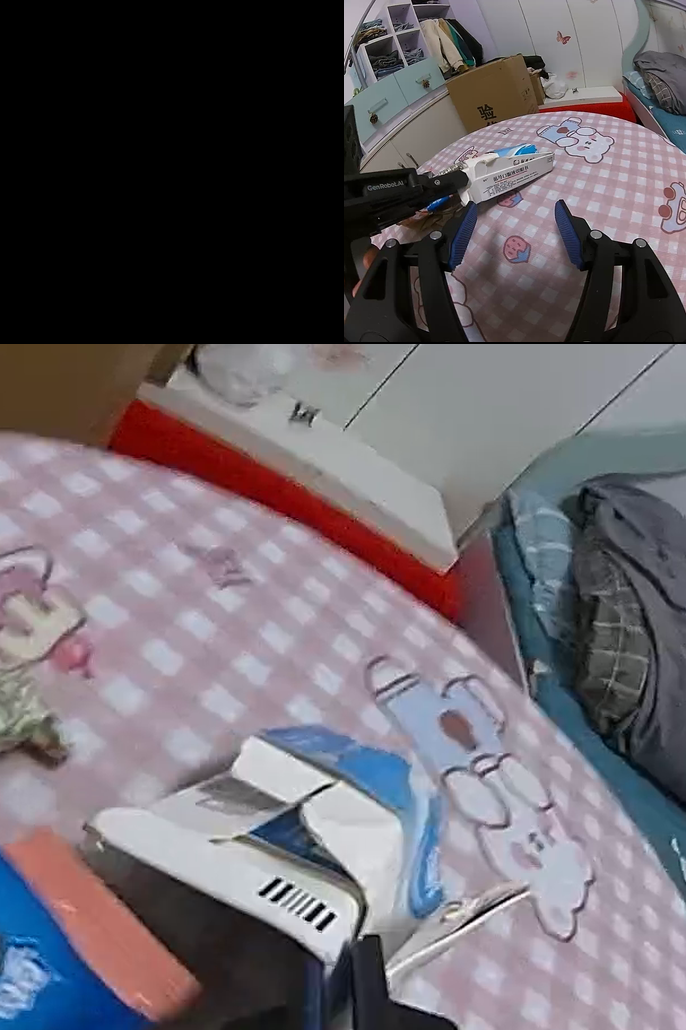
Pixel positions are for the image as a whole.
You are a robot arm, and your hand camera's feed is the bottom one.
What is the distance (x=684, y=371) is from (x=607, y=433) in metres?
0.239

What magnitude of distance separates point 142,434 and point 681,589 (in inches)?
38.96

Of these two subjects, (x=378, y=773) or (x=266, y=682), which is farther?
(x=266, y=682)

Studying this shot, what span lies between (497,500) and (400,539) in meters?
0.402

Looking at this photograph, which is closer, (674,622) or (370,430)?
(674,622)

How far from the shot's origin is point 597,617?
1.125 m

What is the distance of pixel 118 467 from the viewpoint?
270mm

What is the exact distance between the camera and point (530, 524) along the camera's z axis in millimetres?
1454

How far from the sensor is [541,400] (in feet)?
4.578

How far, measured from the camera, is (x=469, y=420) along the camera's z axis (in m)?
1.438

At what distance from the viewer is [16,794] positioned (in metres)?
0.155

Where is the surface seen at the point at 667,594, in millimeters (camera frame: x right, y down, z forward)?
(586, -183, 1163)

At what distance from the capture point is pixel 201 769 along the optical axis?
19.6cm

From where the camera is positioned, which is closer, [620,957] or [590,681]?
[620,957]

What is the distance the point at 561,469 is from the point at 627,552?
1.063ft

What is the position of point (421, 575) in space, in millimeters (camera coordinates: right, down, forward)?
(149, -213, 1307)

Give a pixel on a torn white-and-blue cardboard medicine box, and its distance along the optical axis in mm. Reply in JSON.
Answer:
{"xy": [260, 839], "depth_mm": 132}

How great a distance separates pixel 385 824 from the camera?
0.145 meters
